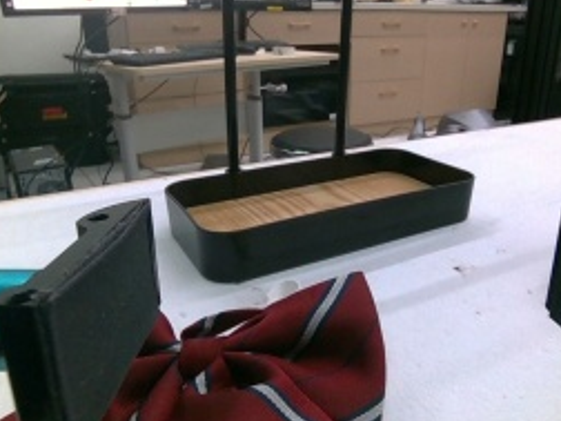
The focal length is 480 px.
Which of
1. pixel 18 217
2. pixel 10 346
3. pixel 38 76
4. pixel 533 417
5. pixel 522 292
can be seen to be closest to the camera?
pixel 10 346

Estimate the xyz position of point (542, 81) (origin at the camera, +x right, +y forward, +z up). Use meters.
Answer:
(0.810, 1.442, 0.399)

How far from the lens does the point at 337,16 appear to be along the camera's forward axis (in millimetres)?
2698

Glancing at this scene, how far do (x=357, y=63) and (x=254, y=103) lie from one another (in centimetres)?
107.3

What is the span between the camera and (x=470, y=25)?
3.16m

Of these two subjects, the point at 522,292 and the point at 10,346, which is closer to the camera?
the point at 10,346

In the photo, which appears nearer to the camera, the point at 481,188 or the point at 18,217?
the point at 18,217

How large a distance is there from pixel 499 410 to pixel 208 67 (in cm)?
137.1

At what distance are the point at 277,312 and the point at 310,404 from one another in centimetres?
3.7

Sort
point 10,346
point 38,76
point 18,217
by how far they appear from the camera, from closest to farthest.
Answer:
point 10,346 < point 18,217 < point 38,76

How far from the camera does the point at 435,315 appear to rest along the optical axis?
230mm

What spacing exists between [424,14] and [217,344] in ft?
10.50

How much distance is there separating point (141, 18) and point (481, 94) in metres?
2.38

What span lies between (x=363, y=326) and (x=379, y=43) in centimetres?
296.6

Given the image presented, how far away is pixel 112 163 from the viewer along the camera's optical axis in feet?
9.24

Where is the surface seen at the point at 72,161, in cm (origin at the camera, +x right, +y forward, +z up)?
(-111.7, 265.4, 26.5)

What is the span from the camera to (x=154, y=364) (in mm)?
175

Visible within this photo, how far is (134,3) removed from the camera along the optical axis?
1621 millimetres

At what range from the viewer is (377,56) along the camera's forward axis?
2909 mm

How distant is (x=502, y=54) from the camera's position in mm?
3374

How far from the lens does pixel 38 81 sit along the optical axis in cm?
247.8

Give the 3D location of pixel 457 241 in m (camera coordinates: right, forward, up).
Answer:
(0.113, 0.303, -0.020)

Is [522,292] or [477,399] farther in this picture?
[522,292]
